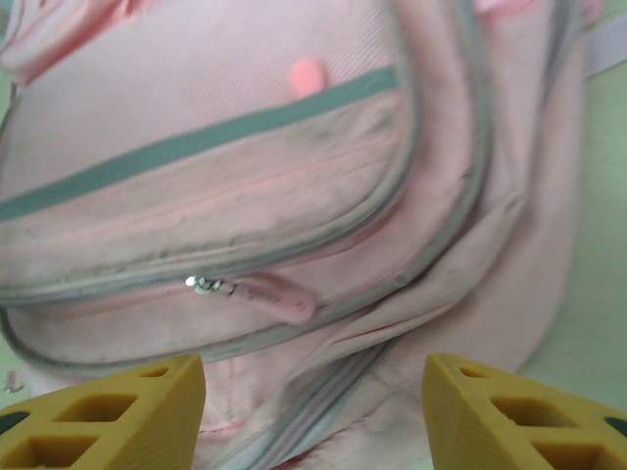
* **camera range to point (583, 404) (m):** 0.068
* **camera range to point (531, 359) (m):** 0.170
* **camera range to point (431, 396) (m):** 0.090
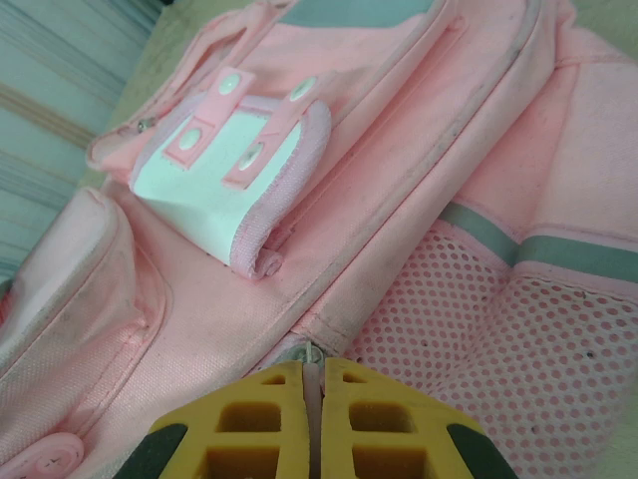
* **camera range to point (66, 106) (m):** 0.586
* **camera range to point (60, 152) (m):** 0.597
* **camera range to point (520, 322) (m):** 0.134
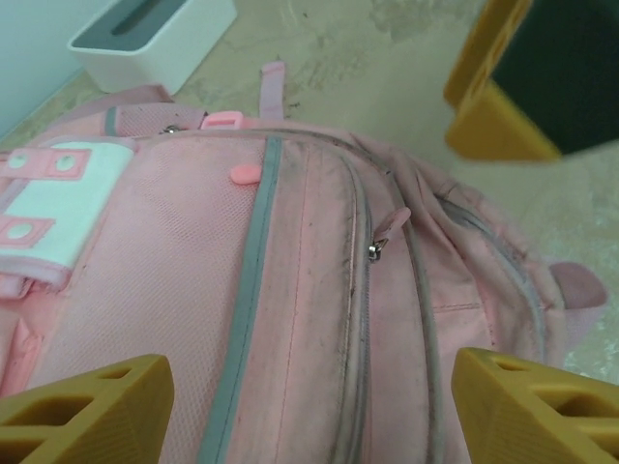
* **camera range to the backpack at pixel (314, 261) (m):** 0.181
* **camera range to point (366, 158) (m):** 0.223
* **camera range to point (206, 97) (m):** 0.420
